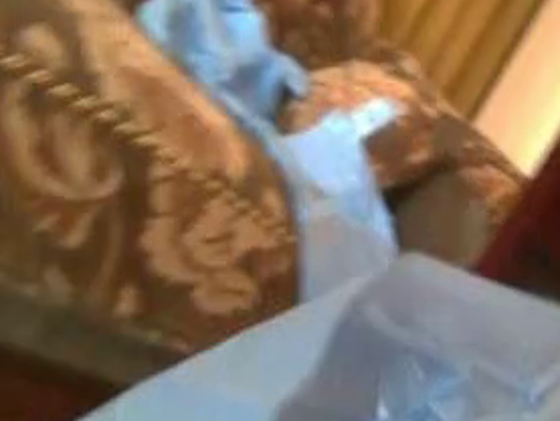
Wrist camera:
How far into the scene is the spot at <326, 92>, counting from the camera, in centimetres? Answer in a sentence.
The depth is 146.3 cm.
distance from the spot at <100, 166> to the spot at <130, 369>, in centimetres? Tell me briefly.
About 29.3 cm.
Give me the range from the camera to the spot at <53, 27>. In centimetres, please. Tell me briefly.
Approximately 76.6 cm.
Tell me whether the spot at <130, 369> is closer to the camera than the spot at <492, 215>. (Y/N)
Y
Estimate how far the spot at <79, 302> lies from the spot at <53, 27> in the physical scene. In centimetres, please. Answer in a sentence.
It comes to 22.4 cm.
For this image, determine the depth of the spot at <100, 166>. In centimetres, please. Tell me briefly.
Close to 78.4 cm.
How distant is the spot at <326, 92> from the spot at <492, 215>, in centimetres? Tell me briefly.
Roughly 41.5 cm in a straight line.
